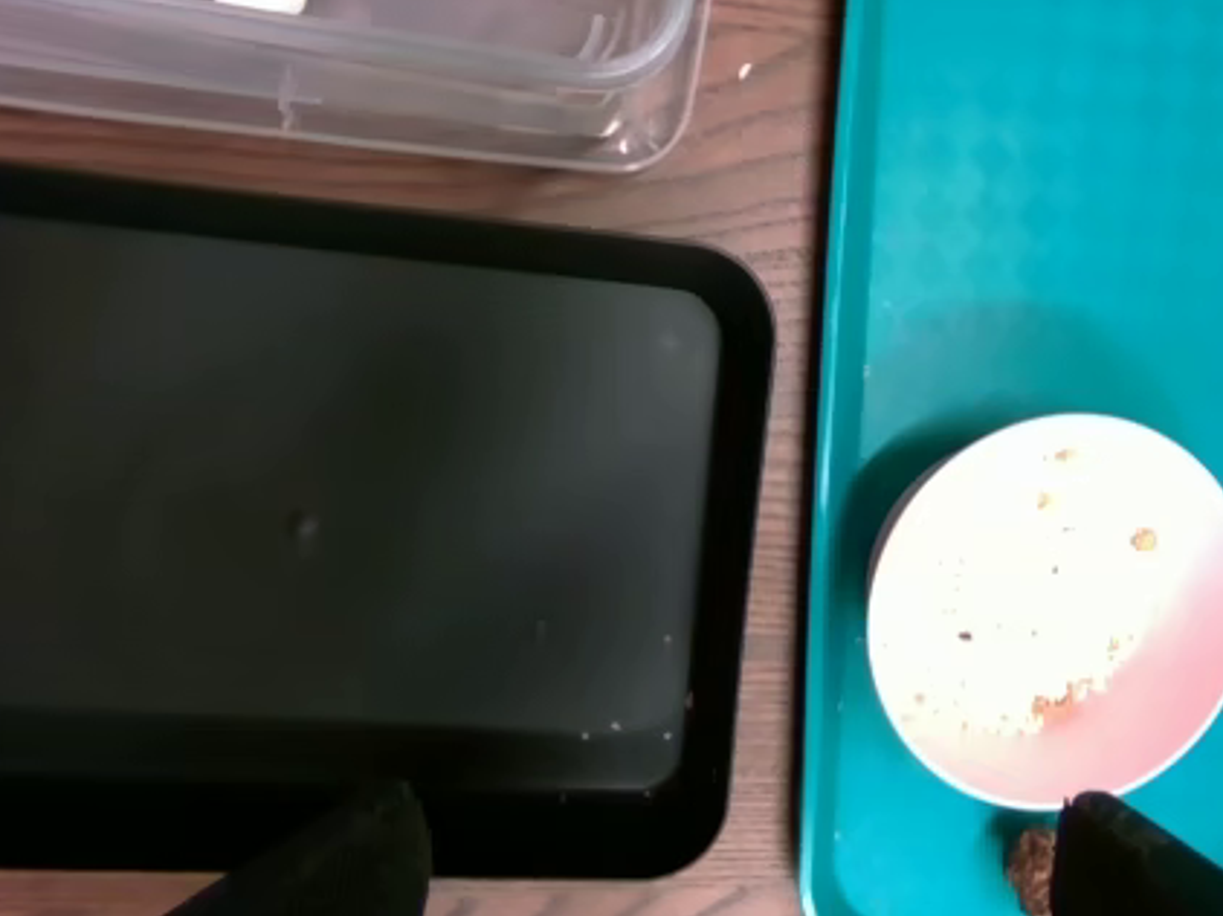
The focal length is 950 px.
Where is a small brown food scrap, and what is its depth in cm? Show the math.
Pixel: (1027, 859)
Edge pixels: (1030, 830), (1030, 914)
Size in the image = 914 - 830 = 84 px
Actual size: about 2.8 cm
Distance = focal length * actual size / size in the image = 950 * 2.8 / 84 = 31.7 cm
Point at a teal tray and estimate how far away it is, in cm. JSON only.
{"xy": [1189, 178], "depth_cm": 31.3}
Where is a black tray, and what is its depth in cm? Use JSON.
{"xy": [299, 462], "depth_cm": 28.3}
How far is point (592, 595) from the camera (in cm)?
30.2
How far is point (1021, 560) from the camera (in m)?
0.307
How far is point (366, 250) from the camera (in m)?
0.275
